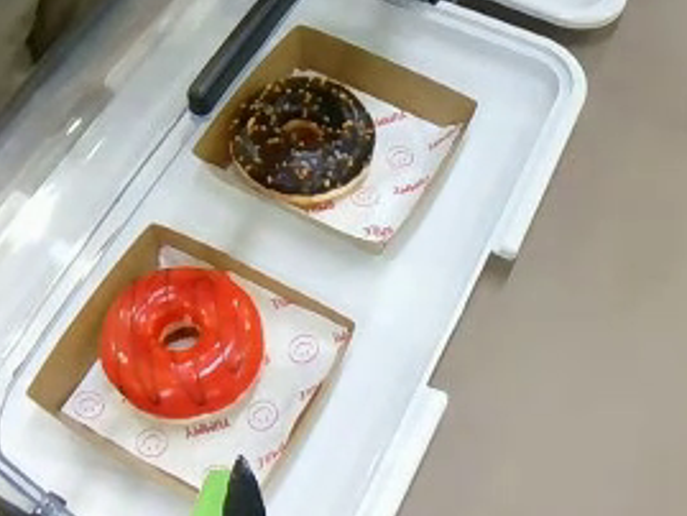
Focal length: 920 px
Viewing this photo on a small screen that starts at the top and scrolls down, which of the red donut near [182, 338] or the chocolate donut near [307, 139] comes into view last? the red donut
To get the red donut near [182, 338] out of the picture by the longest sideways route, do I slide it right or left? right
If the robot finishes with the red donut near [182, 338] and moves on to the chocolate donut near [307, 139], is its sideways motion in the image to the left or right? right
